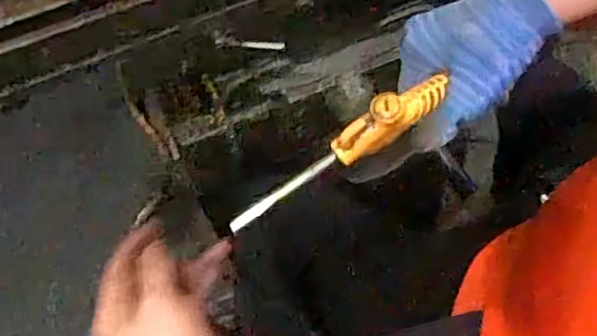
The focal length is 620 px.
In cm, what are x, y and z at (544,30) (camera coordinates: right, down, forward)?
(15.5, -8.6, 37.7)

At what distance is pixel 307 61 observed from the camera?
2.291 feet

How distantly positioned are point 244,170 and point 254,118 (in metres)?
0.071

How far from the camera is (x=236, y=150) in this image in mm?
748

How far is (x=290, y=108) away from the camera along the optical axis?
72.0 cm

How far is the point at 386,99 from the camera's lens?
36.9cm

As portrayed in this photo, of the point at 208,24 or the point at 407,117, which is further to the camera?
the point at 208,24

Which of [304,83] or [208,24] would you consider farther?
[304,83]

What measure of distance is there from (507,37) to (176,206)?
1.679 ft

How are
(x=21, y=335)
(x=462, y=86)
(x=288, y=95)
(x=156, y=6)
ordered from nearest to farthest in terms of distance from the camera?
(x=462, y=86) < (x=156, y=6) < (x=288, y=95) < (x=21, y=335)

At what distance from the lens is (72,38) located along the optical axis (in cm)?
56.0

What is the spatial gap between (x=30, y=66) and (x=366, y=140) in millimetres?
343

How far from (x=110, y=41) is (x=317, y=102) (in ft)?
0.798

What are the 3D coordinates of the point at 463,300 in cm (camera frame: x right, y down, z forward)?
(14.1, 11.3, 52.1)

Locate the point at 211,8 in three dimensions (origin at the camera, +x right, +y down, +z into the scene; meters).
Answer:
(-0.083, -0.153, 0.593)

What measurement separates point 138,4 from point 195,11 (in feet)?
0.173

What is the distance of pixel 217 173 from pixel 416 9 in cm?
30.8

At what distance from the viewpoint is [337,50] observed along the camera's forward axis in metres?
0.709

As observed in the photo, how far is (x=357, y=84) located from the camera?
2.325 feet

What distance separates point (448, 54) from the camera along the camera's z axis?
1.226 ft

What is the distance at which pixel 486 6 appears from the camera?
0.385 meters

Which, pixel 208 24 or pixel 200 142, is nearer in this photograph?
pixel 208 24

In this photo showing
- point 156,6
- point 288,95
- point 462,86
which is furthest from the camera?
point 288,95
